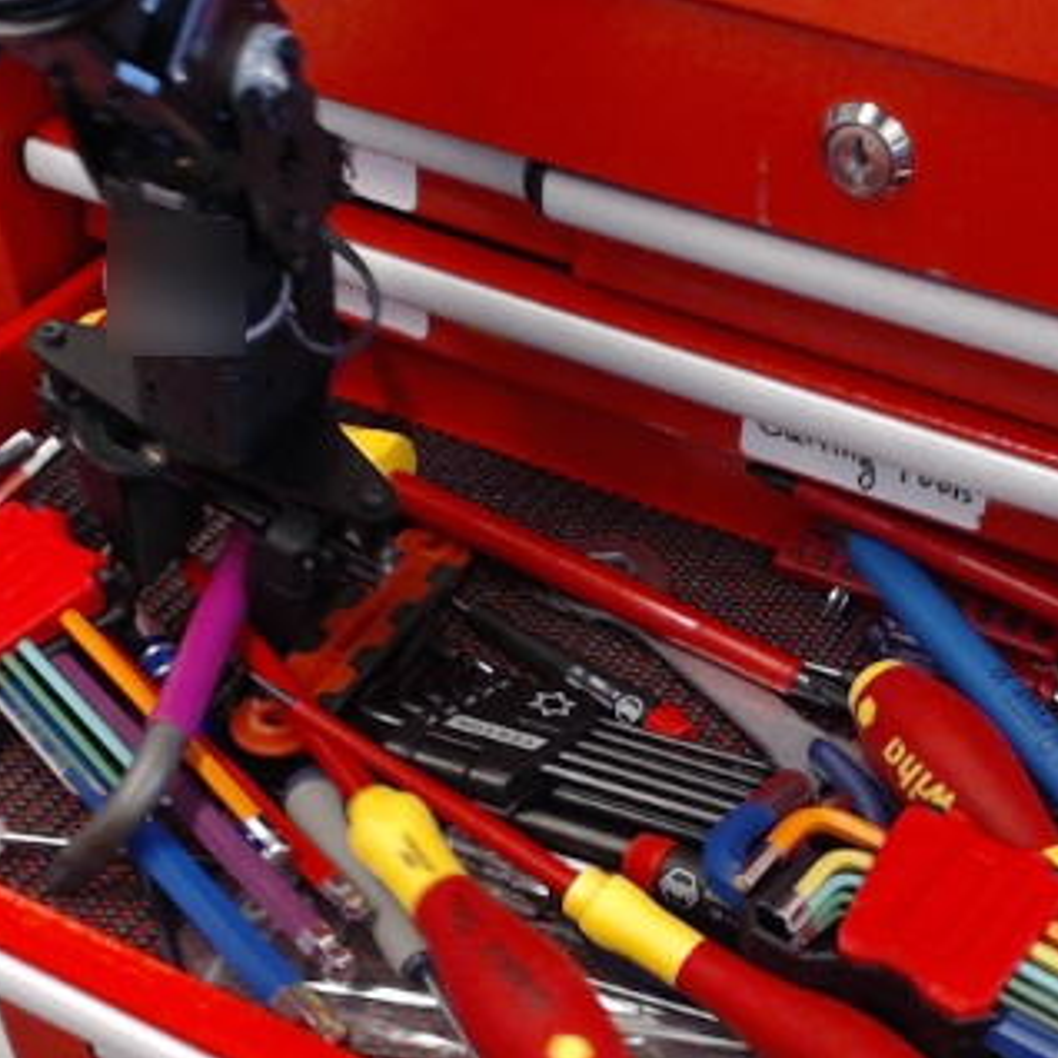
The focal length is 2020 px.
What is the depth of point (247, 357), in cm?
44.6
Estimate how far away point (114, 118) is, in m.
0.394
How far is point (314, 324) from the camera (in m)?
0.477
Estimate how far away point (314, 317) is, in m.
0.475
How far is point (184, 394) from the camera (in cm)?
46.4
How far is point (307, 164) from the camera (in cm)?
42.4
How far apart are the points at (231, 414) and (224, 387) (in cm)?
0.9
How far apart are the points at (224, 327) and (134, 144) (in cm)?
4.1
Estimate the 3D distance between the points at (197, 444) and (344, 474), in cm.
3.5
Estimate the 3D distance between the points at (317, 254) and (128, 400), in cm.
6.3
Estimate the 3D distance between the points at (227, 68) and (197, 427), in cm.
11.2
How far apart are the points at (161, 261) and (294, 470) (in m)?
0.066
